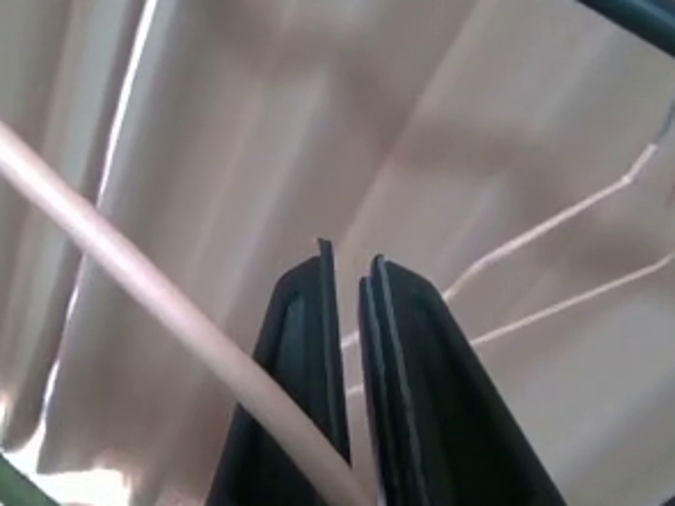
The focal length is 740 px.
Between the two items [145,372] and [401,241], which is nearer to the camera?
[401,241]

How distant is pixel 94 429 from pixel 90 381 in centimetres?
10.9

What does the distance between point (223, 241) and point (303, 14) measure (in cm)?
27.3

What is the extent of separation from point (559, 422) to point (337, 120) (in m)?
0.397

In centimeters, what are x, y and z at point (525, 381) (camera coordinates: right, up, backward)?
(19.8, -13.7, -79.1)

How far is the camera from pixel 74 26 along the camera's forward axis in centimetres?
72.1

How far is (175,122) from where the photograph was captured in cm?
76.3

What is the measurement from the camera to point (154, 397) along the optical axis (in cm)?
102.7

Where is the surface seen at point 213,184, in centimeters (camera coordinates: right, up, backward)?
(-13.0, 7.1, -78.9)

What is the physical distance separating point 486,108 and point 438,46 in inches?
2.59

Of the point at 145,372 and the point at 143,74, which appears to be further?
the point at 145,372

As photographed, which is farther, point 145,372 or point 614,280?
point 145,372

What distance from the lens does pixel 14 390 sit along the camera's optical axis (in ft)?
3.608

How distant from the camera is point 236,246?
0.823 m

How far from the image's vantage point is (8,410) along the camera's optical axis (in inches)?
44.90

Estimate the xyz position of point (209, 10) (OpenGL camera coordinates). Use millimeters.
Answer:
(-116, 218, -689)

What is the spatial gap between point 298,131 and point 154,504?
744 millimetres

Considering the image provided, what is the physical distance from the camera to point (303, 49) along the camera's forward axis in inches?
26.65

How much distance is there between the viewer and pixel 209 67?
2.364 feet

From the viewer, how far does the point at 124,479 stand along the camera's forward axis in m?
1.167

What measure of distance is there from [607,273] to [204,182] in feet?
1.345
